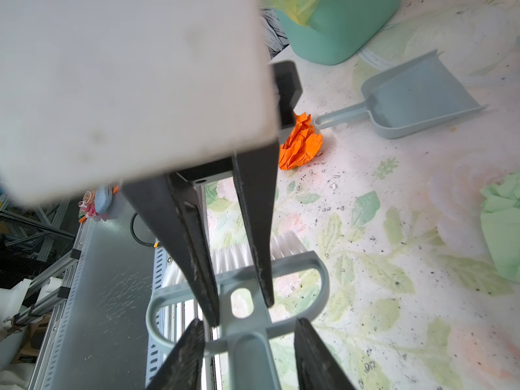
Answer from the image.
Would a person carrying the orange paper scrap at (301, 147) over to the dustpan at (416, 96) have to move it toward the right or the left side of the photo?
Right.
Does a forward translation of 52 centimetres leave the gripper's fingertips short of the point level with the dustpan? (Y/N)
N.
